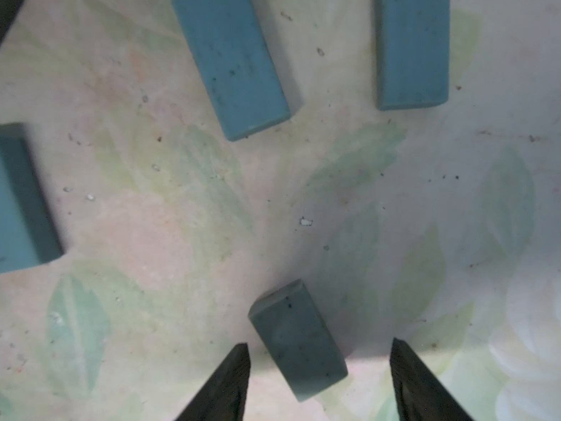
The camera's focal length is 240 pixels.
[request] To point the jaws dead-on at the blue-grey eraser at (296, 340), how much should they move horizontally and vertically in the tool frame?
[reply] left 0.7 cm, up 0.2 cm
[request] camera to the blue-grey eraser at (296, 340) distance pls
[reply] 9.8 cm
